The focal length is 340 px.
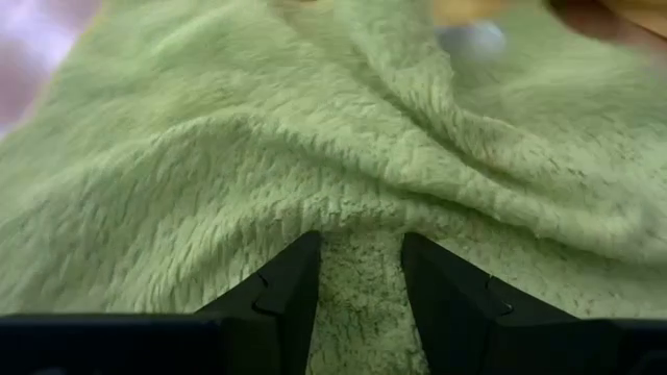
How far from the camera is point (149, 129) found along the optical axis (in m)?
0.121

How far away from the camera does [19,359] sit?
0.117 feet

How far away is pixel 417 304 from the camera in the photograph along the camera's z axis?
0.302 feet

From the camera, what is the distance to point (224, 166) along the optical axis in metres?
0.115

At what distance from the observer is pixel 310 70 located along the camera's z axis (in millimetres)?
130

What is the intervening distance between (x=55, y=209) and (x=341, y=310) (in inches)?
3.84

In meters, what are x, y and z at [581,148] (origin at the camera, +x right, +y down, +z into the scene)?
(0.084, -0.014, 0.114)

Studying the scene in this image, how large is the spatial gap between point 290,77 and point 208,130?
37mm

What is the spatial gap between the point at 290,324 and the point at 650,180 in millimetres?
121

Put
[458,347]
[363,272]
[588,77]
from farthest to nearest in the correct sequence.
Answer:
1. [588,77]
2. [363,272]
3. [458,347]

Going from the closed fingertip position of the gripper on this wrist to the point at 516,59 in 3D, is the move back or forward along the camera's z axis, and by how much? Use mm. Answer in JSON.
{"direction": "forward", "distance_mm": 23}

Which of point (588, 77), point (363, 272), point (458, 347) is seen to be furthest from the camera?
point (588, 77)

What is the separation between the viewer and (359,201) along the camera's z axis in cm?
10.7

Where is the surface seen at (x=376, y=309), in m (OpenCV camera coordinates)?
(0.012, 0.035, 0.098)

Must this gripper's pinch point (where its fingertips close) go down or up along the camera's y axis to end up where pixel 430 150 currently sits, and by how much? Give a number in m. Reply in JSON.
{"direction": "up", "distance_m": 0.032}

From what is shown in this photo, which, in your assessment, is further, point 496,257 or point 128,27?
point 128,27

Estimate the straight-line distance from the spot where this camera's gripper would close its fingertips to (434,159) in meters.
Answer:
0.036

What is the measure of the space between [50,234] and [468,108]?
0.147m

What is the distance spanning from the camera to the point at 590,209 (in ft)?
0.345

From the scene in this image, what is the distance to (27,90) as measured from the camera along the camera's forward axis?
0.438 ft

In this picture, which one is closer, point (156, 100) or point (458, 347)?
point (458, 347)

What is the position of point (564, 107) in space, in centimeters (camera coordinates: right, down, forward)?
(8.3, -3.0, 12.1)

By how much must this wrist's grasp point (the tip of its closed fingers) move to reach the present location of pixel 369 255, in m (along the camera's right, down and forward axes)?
(0.000, 0.001, -0.006)

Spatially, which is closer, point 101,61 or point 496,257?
point 496,257

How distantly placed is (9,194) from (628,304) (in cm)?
20.1

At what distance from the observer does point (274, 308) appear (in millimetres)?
60

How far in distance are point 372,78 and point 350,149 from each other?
0.035 m
